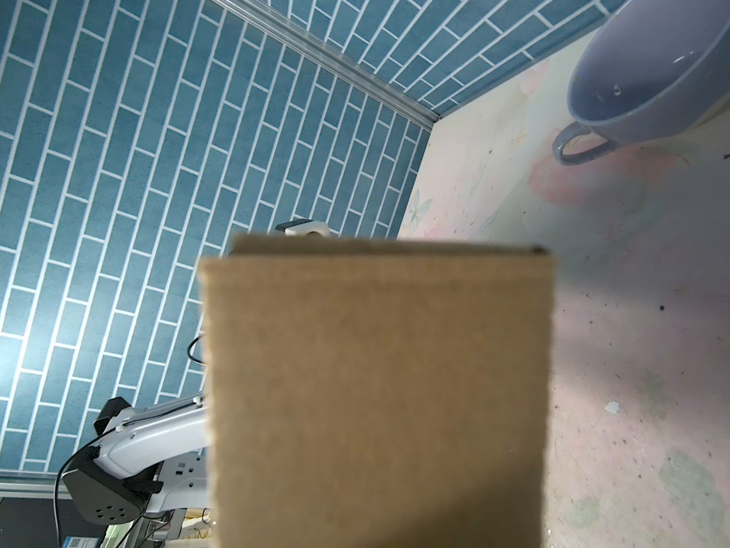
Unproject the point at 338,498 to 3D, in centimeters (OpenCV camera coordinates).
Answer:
(-0.4, 2.9, 4.2)

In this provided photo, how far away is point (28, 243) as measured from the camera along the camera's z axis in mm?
615

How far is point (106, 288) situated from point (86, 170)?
21.9 centimetres

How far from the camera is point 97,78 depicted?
2.030 feet

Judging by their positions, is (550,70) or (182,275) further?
(182,275)

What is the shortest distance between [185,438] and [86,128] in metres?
0.604

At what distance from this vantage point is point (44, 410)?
0.655m

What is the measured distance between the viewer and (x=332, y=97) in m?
0.754

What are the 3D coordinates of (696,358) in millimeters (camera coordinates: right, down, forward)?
(245, 58, 216)

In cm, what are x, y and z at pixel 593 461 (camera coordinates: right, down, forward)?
(19.9, 15.2, 25.5)

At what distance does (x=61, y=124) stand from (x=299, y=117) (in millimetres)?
440

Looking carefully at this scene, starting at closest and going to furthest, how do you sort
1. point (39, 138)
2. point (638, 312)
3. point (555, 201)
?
point (638, 312) → point (555, 201) → point (39, 138)

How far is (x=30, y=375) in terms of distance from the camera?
0.640 metres

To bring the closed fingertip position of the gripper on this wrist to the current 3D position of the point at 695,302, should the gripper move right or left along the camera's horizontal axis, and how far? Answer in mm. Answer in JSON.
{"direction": "right", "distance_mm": 252}

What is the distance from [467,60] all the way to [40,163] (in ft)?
2.681

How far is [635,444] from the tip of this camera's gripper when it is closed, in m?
0.265

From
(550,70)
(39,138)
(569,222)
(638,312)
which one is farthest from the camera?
(39,138)

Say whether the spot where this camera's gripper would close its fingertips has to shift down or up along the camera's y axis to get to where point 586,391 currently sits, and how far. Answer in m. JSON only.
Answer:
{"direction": "down", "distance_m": 0.048}

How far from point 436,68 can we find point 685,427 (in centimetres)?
66.7

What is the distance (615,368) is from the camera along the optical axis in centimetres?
26.1

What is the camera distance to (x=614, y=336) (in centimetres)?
27.0

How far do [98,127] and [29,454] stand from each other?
0.643 metres

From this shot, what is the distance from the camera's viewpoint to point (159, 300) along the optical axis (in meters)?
0.692

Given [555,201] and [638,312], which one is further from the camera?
[555,201]

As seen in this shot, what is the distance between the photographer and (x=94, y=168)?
0.632 metres

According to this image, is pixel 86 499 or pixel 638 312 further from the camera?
pixel 86 499

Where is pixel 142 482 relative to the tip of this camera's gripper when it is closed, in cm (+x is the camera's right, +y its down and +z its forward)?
(-28.1, 18.9, 29.4)
